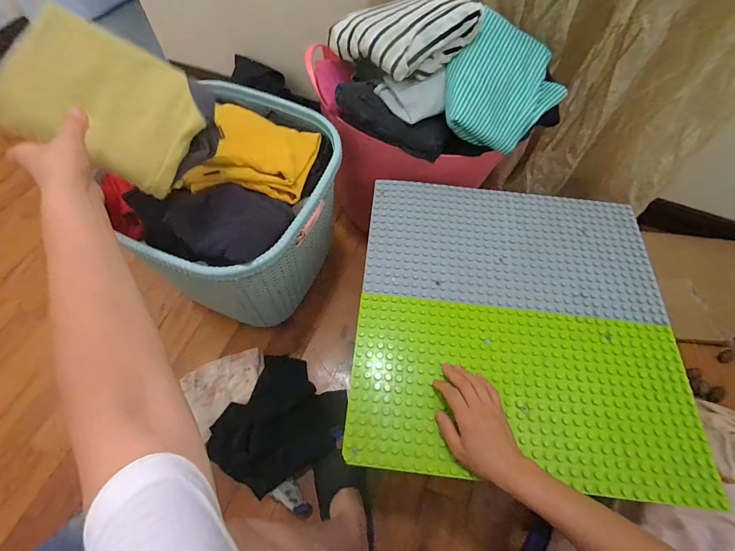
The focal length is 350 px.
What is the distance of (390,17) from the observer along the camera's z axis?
623 millimetres

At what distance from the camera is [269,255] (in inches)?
21.74

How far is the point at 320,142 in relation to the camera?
26.59 inches

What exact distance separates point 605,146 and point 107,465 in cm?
104.3

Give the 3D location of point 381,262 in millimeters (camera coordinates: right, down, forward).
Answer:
(24, -23, 619)

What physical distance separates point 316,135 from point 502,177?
21.53 inches

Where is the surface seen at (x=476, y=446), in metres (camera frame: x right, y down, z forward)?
(0.138, 0.218, 0.456)

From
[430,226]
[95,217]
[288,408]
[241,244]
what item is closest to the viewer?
[95,217]

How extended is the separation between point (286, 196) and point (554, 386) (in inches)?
20.47

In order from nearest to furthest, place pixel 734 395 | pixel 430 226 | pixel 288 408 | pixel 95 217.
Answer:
pixel 95 217
pixel 430 226
pixel 288 408
pixel 734 395

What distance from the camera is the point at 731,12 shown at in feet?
1.894

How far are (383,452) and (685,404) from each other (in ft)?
1.485

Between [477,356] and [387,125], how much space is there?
1.452 ft

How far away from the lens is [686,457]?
0.497m

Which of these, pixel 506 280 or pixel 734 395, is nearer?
pixel 506 280

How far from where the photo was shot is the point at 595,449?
0.496 meters

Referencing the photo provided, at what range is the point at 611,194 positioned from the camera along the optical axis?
2.937ft

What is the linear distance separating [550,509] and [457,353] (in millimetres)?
216

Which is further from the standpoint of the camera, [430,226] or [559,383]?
[430,226]

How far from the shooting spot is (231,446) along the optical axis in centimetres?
72.7

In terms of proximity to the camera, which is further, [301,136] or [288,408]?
[288,408]

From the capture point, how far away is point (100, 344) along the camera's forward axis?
255 mm

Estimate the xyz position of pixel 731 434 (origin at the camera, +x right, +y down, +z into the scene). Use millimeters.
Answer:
(653, 286, 647)
